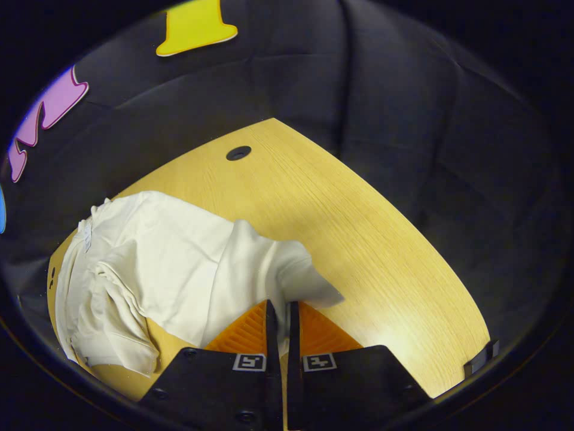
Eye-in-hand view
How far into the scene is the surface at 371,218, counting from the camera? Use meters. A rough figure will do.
~0.21 m.
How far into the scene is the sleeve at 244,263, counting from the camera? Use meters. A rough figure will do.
~0.17 m.
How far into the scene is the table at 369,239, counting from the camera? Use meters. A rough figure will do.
~0.20 m.
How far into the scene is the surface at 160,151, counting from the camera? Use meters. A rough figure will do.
~0.38 m.
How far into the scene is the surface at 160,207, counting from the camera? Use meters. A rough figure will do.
~0.27 m.
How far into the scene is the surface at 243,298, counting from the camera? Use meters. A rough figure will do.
~0.15 m.
